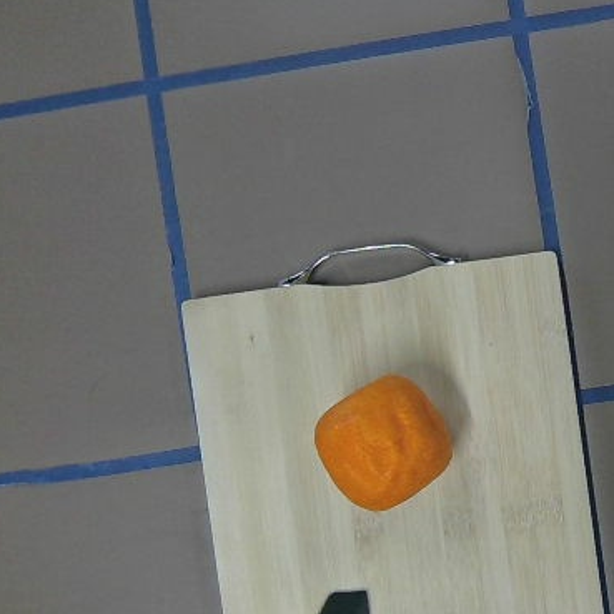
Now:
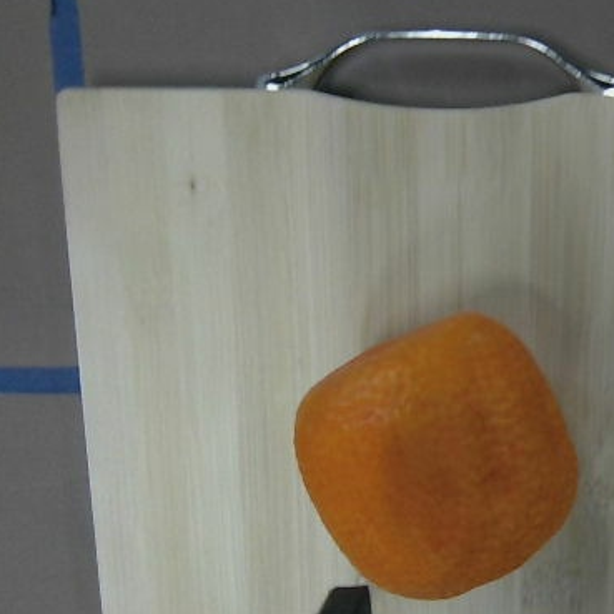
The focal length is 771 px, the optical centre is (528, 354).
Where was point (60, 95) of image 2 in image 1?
[183, 304]
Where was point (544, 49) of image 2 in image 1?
[415, 247]
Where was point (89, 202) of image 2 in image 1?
[199, 354]
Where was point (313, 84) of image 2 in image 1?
[306, 280]
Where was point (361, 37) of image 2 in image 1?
[327, 255]
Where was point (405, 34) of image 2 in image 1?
[348, 250]
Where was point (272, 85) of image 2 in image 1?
[286, 284]
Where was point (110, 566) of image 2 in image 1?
[220, 549]
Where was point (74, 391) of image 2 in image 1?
[193, 456]
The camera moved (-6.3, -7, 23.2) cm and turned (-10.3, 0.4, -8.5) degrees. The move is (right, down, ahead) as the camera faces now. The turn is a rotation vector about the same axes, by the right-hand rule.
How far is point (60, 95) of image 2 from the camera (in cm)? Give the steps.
Same point in image 1: (183, 304)
Lens distortion: small
With the camera's turn undone = (183, 304) rotated by (10.3, -0.4, 8.5) degrees = (187, 108)
Disparity in x = 187 - 60 = 127 px
Pixels from centre = 187 - 528 = -341 px
Depth = (focal length * move right - pixels from centre * move ahead) / disparity = (771 * (-6.3) - (-341) * 23.2) / 127 = (-4857.3 - (-7911.2)) / 127 = 3053.9 / 127 = 24.0 cm
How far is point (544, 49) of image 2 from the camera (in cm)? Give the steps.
Same point in image 1: (415, 247)
Lens distortion: small
With the camera's turn undone = (415, 247) rotated by (10.3, -0.4, 8.5) degrees = (433, 84)
Disparity in x = 433 - 544 = -111 px
Pixels from centre = 433 - 528 = -95 px
Depth = (focal length * move right - pixels from centre * move ahead) / disparity = (771 * (-6.3) - (-95) * 23.2) / (-111) = (-4857.3 - (-2204)) / (-111) = -2653.3 / (-111) = 23.9 cm
